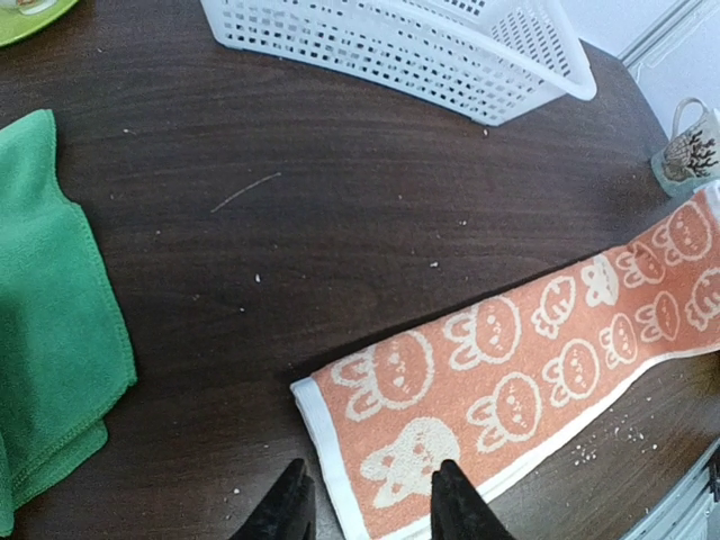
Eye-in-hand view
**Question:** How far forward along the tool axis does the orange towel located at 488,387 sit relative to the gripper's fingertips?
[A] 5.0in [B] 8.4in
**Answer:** A

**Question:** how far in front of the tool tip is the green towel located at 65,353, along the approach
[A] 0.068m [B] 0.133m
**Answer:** A

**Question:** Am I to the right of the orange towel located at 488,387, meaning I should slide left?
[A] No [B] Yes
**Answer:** A

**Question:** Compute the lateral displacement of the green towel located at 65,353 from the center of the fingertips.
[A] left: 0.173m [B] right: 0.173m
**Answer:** A

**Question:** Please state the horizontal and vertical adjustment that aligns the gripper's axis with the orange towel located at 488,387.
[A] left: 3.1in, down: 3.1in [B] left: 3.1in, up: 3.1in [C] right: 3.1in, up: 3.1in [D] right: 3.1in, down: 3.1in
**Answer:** D

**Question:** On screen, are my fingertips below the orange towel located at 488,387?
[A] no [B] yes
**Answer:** B

